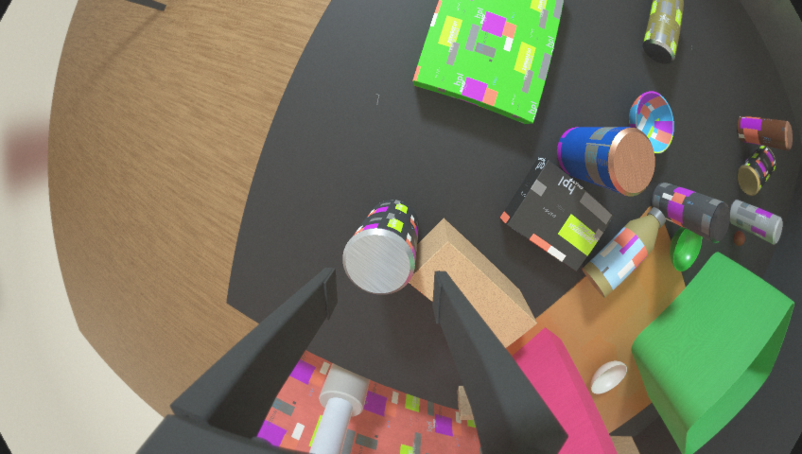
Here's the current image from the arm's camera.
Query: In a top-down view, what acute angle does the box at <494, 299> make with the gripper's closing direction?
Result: 40 degrees.
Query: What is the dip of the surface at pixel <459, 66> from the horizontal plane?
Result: 0 degrees.
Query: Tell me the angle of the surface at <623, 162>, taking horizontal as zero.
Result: 0 degrees.
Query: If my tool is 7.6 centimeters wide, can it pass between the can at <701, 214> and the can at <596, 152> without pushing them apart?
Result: Yep.
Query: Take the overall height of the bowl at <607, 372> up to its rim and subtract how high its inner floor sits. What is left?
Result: 3.0 centimeters.
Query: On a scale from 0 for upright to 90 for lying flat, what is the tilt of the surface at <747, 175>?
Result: 0 degrees.
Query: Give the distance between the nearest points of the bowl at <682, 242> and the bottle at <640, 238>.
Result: 5.6 centimeters.
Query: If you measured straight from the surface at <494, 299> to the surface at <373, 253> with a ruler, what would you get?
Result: 14.7 centimeters.
